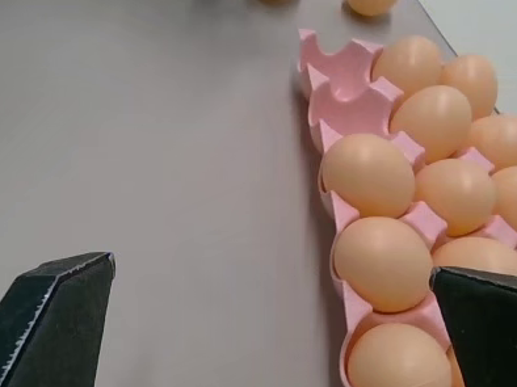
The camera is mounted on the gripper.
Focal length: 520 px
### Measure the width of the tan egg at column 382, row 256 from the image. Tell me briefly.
I'd estimate 0.043m.

